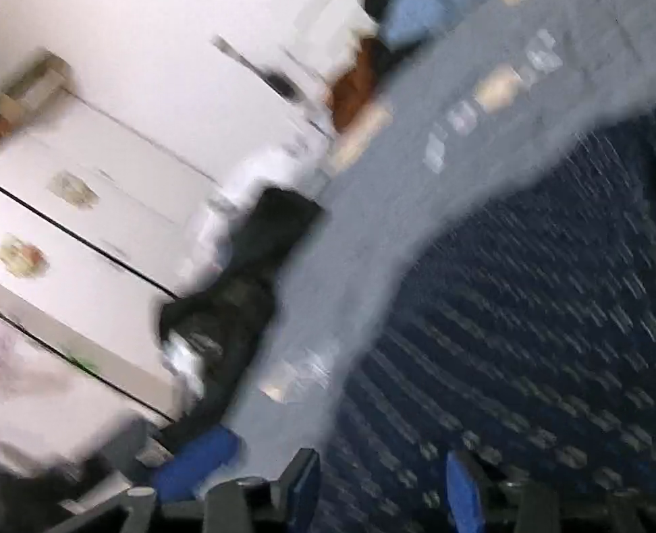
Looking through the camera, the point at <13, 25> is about 2.30 meters away.
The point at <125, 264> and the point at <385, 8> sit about 1.73 meters from each other.
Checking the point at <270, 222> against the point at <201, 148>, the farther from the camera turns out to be the point at <201, 148>.
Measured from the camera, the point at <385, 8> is 1.22 meters away.
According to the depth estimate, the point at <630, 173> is 0.19 meters from the camera.
